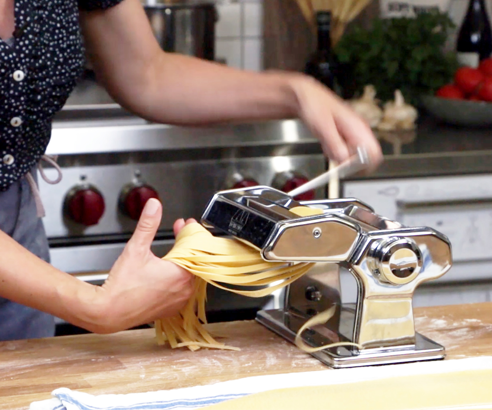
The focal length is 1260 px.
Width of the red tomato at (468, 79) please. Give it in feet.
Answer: 0.2ft
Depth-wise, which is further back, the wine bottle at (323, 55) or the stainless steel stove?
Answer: the wine bottle
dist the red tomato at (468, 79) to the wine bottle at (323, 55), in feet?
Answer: 0.9ft
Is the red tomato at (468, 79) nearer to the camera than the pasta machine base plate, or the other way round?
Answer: the pasta machine base plate
